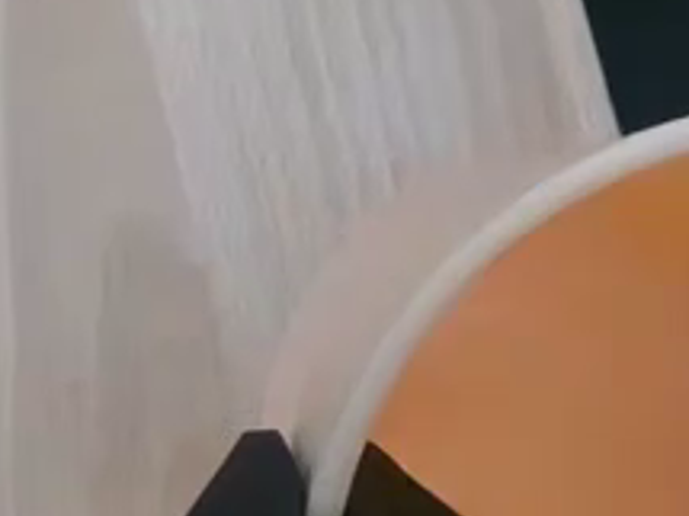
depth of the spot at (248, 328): 214 mm.
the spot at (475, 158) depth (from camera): 223 mm.
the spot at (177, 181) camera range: 215 mm.
